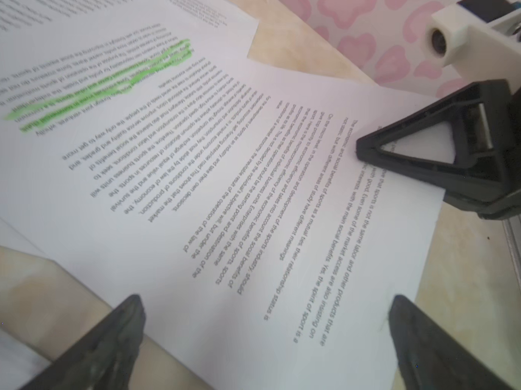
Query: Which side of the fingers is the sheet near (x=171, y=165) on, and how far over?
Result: 59 mm left.
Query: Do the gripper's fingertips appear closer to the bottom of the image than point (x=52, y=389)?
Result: No.
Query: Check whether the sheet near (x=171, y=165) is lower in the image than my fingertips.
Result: No.
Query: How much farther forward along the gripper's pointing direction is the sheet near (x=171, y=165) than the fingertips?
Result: 89 mm.
